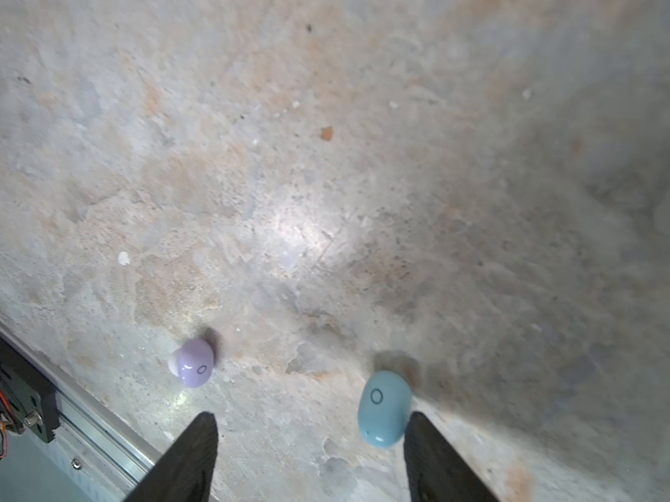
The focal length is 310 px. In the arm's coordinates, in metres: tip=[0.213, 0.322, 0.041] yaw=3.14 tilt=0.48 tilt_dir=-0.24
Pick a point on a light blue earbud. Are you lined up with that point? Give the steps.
Light blue earbud: at (386, 398)
Going straight down, the gripper lands at: (333, 372)
Offset right in the picture ≈ 0.022 m
Offset up in the picture ≈ 0.008 m (measured parallel to the ground, though from here the point appears below the landing spot)
Picture right, in the arm's axes = (cos(yaw), sin(yaw)) = (cos(3.14), sin(3.14)) = (-1.000, 0.002)
Picture up, in the arm's axes = (-sin(yaw), cos(yaw)) = (-0.002, -1.000)
Move = offset right × picture right + offset up × picture up = 0.022 × (-1.000, 0.002) + 0.008 × (-0.002, -1.000) = (-0.022, -0.008) m
Target = tip + move = (0.213, 0.322) + (-0.022, -0.008) = (0.191, 0.314) m
Length of the move = √((-0.022)² + (-0.008)²) = 0.023 m
Lined up (within 0.02 m)? 0.023 ≥ 0.02, so no
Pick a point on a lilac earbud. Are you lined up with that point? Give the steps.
Lilac earbud: at (190, 363)
Going straight down, the gripper lands at: (333, 372)
Offset right in the picture ≈ -0.061 m
Offset up in the picture ≈ -0.007 m (measured parallel to the ground, though from here the point appears above the landing spot)
Picture right, in the arm's axes = (cos(yaw), sin(yaw)) = (cos(3.14), sin(3.14)) = (-1.000, 0.002)
Picture up, in the arm's axes = (-sin(yaw), cos(yaw)) = (-0.002, -1.000)
Move = offset right × picture right + offset up × picture up = -0.061 × (-1.000, 0.002) + (-0.007) × (-0.002, -1.000) = (0.061, 0.007) m
Target = tip + move = (0.213, 0.322) + (0.061, 0.007) = (0.274, 0.329) m
Length of the move = √(0.061² + 0.007²) = 0.061 m
Lined up (within 0.02 m)? 0.061 ≥ 0.02, so no
